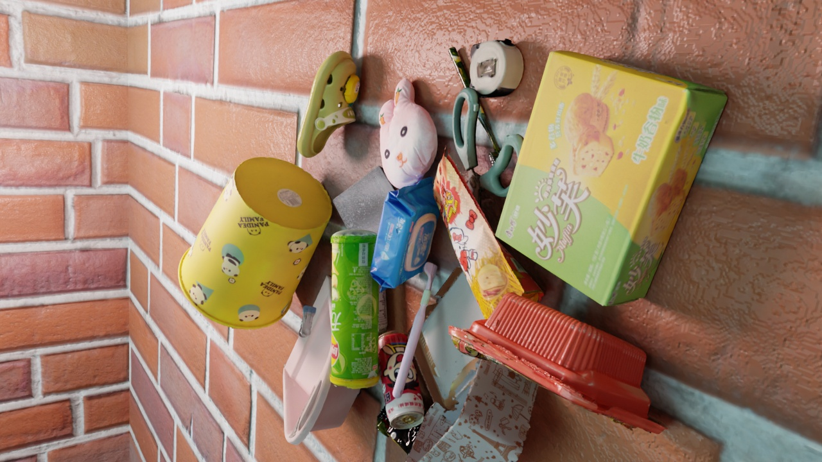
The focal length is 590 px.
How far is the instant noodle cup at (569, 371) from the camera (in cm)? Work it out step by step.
Edge pixels: (449, 330), (664, 428)
Physical size across the view ≈ 23.4 cm
Size in pixels = √((664 − 449)² + (428 − 330)²) = 236 px
Depth = focal length × physical size / size in pixels = 590 × 23.4 / 236 = 58.5 cm
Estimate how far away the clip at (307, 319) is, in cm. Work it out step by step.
Edge pixels: (310, 305), (304, 337)
Physical size across the view ≈ 5.7 cm
Size in pixels = √((310 − 304)² + (337 − 305)²) = 33 px
Depth = focal length × physical size / size in pixels = 590 × 5.7 / 33 = 101.9 cm
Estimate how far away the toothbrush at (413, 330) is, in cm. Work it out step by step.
Edge pixels: (431, 262), (397, 397)
Physical size across the view ≈ 19.1 cm
Size in pixels = √((431 − 397)² + (397 − 262)²) = 139 px
Depth = focal length × physical size / size in pixels = 590 × 19.1 / 139 = 81.1 cm
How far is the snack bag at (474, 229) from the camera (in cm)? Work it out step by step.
Edge pixels: (442, 157), (538, 301)
Physical size across the view ≈ 21.0 cm
Size in pixels = √((538 − 442)² + (301 − 157)²) = 173 px
Depth = focal length × physical size / size in pixels = 590 × 21.0 / 173 = 71.6 cm
